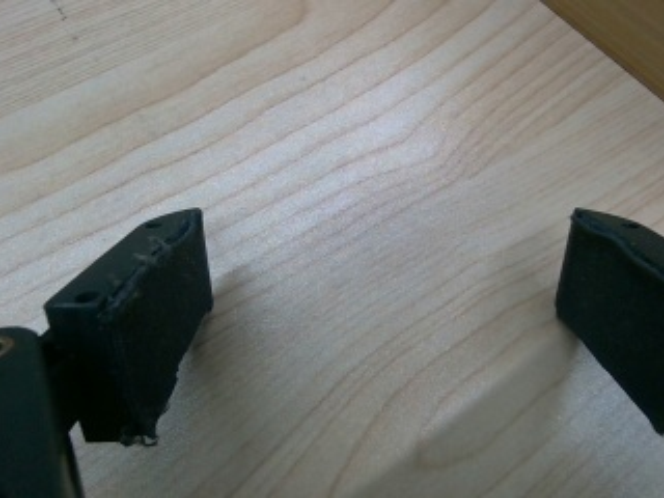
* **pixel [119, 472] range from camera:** 9 centimetres
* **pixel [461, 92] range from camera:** 12 centimetres
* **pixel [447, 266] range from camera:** 10 centimetres
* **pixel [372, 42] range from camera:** 13 centimetres
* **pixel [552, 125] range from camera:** 12 centimetres
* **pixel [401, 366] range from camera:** 10 centimetres
